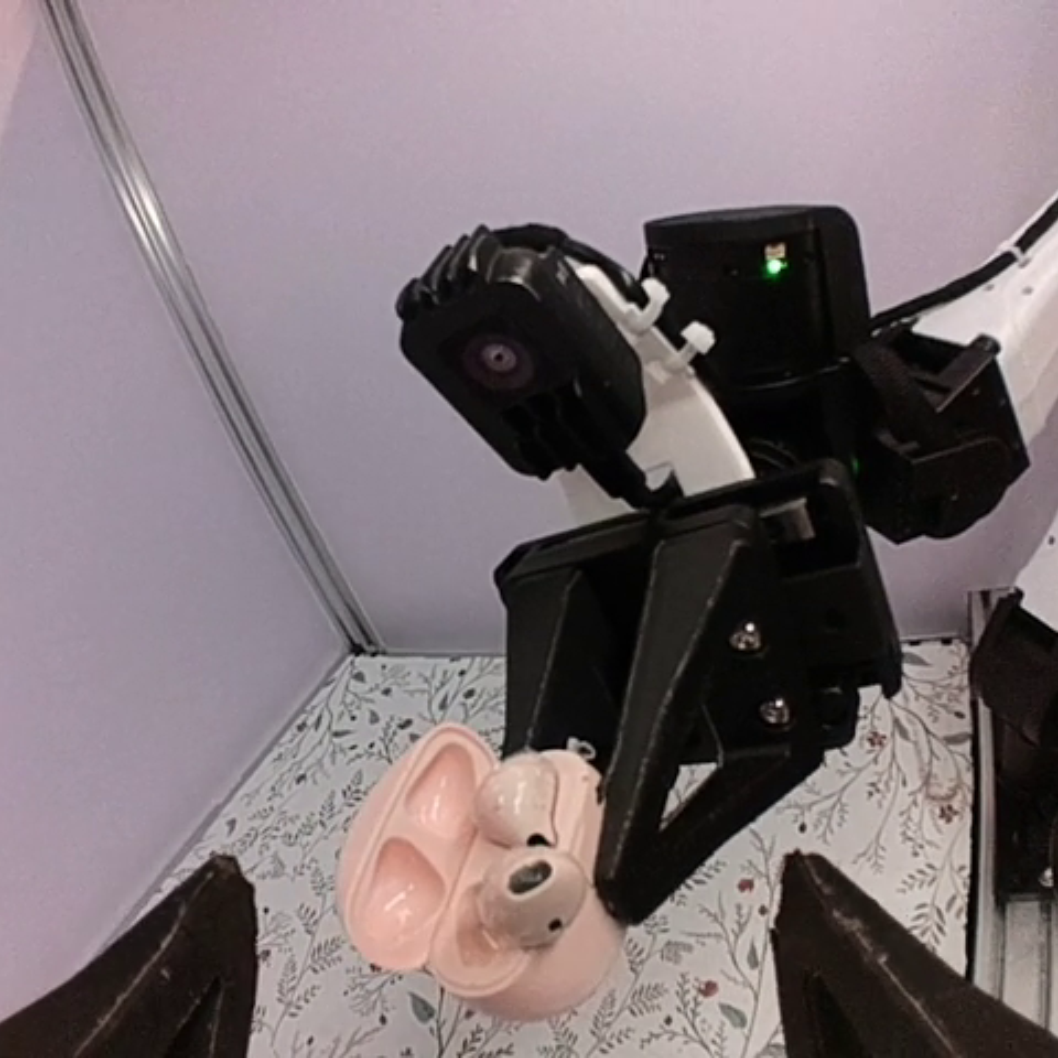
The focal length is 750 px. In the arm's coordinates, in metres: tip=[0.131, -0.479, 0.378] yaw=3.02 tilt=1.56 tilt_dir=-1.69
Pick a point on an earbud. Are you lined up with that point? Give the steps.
Earbud: at (512, 805)
Going straight down, the gripper lands at: (546, 949)
Gap right in the picture ≈ -0.003 m
Gap up in the picture ≈ 0.024 m
Picture right, in the arm's axes = (cos(yaw), sin(yaw)) = (cos(3.02), sin(3.02)) = (-0.993, 0.121)
Picture up, in the arm's axes = (-sin(yaw), cos(yaw)) = (-0.121, -0.993)
Move = gap right × picture right + gap up × picture up = -0.003 × (-0.993, 0.121) + 0.024 × (-0.121, -0.993) = (0.000, -0.024) m
Target = tip + move = (0.131, -0.479) + (0.000, -0.024) = (0.131, -0.503) m
Distance to move = √(0.000² + (-0.024)²) = 0.024 m
Lined up (within 0.02 m)? 0.024 ≥ 0.02, so no
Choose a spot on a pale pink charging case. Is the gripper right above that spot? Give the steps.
Pale pink charging case: at (415, 858)
Going straight down, the gripper lands at: (546, 949)
Gap right in the picture ≈ -0.022 m
Gap up in the picture ≈ 0.020 m
Picture right, in the arm's axes = (cos(yaw), sin(yaw)) = (cos(3.02), sin(3.02)) = (-0.993, 0.121)
Picture up, in the arm's axes = (-sin(yaw), cos(yaw)) = (-0.121, -0.993)
Move = gap right × picture right + gap up × picture up = -0.022 × (-0.993, 0.121) + 0.020 × (-0.121, -0.993) = (0.019, -0.023) m
Target = tip + move = (0.131, -0.479) + (0.019, -0.023) = (0.150, -0.502) m
Distance to move = √(0.019² + (-0.023)²) = 0.030 m
Lined up (within 0.02 m)? 0.030 ≥ 0.02, so no
